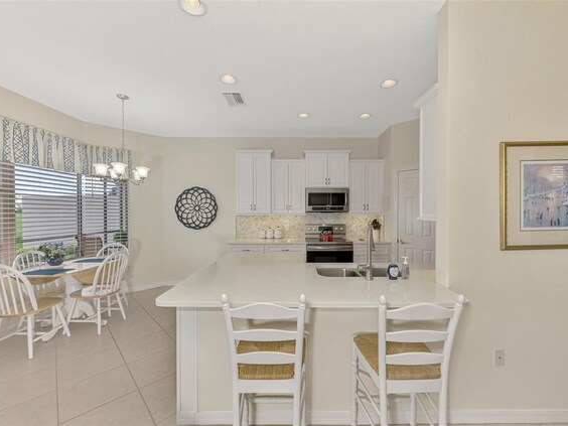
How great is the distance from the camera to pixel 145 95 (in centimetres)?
339

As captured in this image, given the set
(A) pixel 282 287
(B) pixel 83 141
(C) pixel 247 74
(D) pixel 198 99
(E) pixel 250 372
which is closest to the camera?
(E) pixel 250 372

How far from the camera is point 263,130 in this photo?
15.9ft

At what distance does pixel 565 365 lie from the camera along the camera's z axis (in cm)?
176

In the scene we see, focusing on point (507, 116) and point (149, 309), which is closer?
point (507, 116)

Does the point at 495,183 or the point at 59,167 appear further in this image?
the point at 59,167

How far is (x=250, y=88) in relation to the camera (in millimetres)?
3159

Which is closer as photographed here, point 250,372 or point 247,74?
point 250,372

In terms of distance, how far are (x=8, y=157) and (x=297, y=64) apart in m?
3.58

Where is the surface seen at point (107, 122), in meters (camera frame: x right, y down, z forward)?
(-2.85, -1.47, 4.55)

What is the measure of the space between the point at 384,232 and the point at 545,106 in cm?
325

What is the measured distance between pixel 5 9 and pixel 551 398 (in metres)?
4.68

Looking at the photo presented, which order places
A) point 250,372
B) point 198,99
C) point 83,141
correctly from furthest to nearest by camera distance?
point 83,141, point 198,99, point 250,372

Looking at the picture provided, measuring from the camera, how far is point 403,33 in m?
2.12

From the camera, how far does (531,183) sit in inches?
68.6

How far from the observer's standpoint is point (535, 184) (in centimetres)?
174

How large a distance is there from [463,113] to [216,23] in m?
1.92

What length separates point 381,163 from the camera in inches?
190

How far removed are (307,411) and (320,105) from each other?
336 cm

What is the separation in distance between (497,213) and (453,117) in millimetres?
717

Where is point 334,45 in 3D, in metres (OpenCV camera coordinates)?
(0.44, -1.43, 2.30)

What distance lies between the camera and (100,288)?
3.64m

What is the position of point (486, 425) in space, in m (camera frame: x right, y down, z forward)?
(1.38, 1.44, 1.77)
